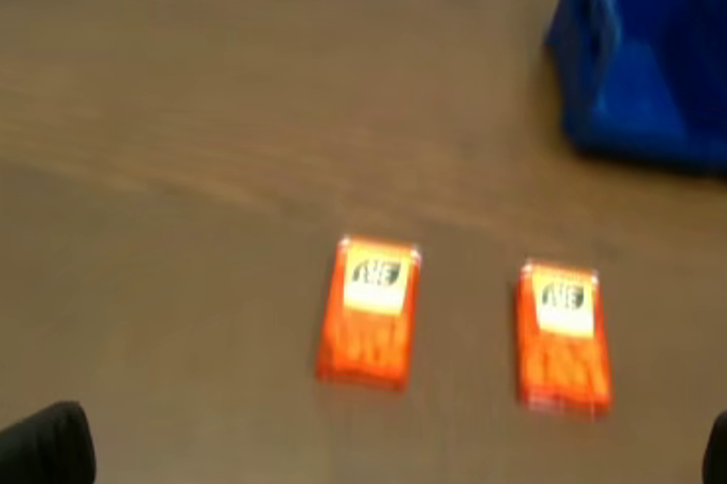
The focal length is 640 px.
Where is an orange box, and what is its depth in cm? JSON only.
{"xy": [366, 337], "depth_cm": 26.5}
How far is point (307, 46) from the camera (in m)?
0.419
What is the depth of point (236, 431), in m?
0.239
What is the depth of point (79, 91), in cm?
35.6
